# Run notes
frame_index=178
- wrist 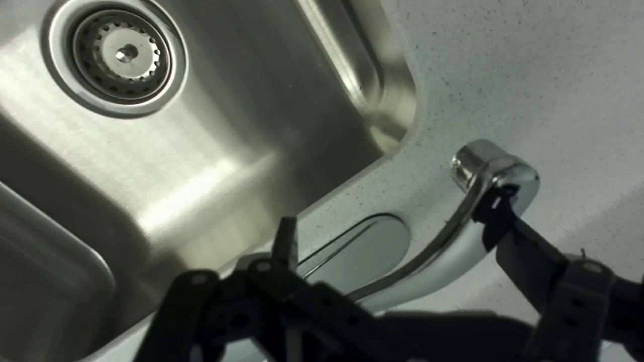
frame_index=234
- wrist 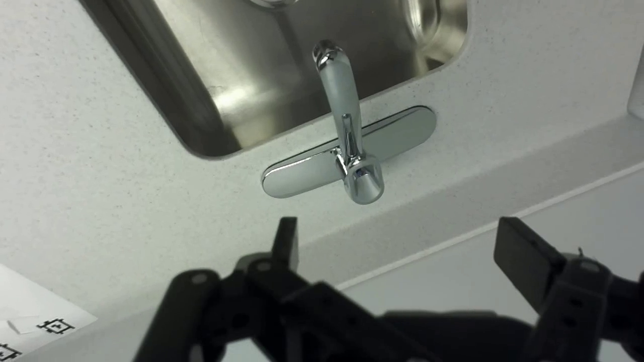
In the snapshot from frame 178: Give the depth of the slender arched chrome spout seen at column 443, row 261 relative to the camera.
About 0.164 meters from the camera.

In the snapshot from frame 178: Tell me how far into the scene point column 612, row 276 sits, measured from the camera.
0.112 meters.

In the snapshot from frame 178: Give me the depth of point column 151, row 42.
Roughly 0.350 meters.

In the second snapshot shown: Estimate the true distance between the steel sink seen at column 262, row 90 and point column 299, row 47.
About 0.088 meters apart.

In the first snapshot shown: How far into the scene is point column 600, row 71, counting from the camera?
Approximately 0.304 meters.

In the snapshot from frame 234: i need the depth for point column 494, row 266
Around 0.505 meters.

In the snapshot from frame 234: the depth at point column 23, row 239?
Roughly 0.485 meters.

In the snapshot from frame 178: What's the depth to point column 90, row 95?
0.352 meters or so.

